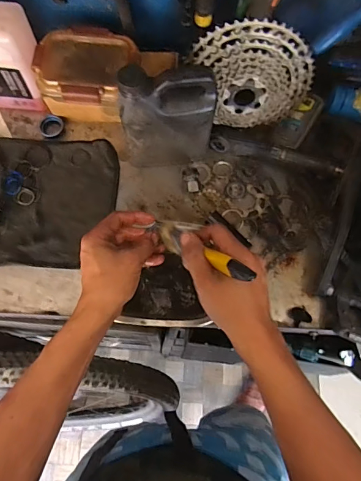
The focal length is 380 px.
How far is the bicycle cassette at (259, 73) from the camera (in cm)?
56.3
